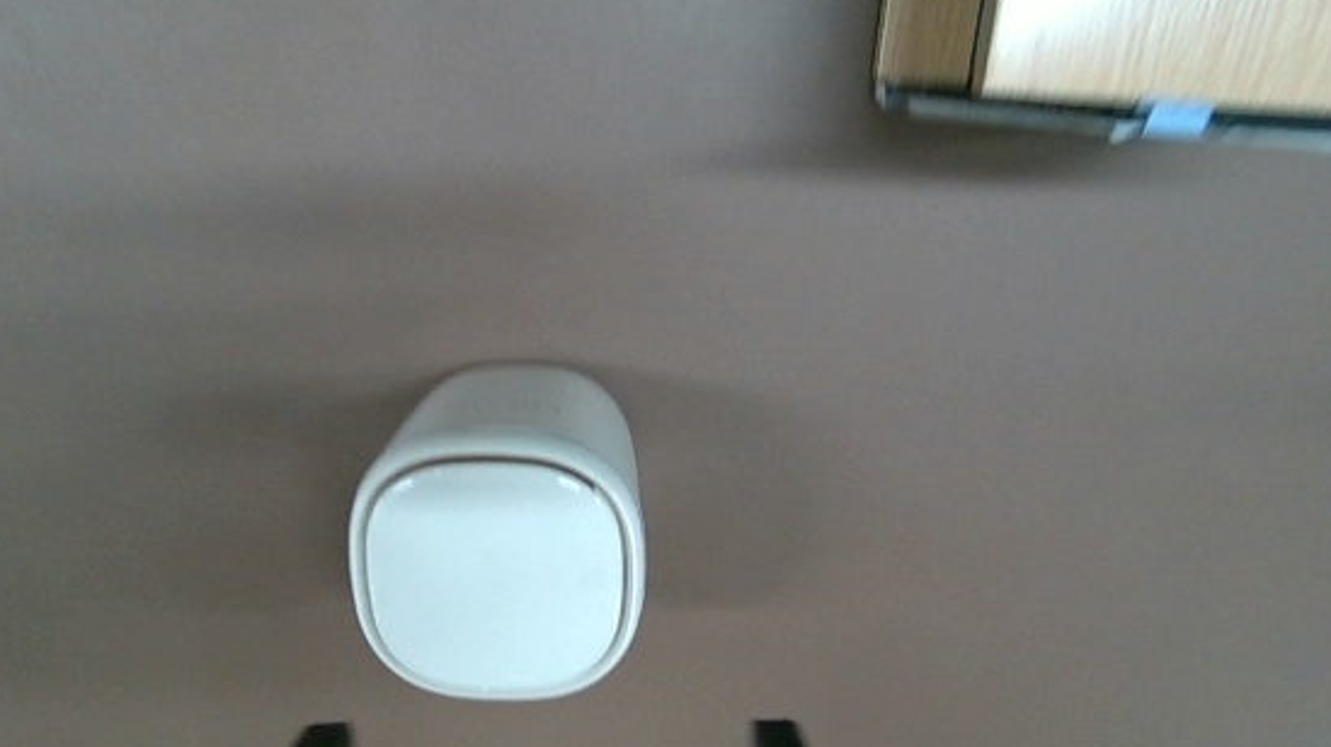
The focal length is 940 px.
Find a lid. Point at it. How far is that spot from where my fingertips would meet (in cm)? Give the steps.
Where the fingertips would meet: at (560, 733), depth: about 15.5 cm
Lid: at (498, 568), depth: about 41.9 cm
Forward = object depth - fingertip depth = 41.9 - 15.5 = 26.4 cm
Right of the fingertips: about -4.4 cm
Down from the fingertips: about 1.7 cm
Straight-line distance = sqrt(forward^2 + right^2 + down^2) = sqrt(26.4^2 + (-4.4)^2 + 1.7^2) = 26.8 cm
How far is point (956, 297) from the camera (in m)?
0.512
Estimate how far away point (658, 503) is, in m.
0.556
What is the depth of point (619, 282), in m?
0.511
